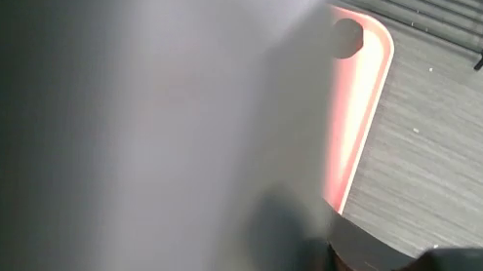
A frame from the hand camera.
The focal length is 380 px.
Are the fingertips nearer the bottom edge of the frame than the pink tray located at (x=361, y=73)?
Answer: Yes
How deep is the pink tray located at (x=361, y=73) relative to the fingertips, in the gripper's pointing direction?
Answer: Approx. 16.8 cm
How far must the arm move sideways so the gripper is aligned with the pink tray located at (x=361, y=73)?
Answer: Right: 8.3 cm
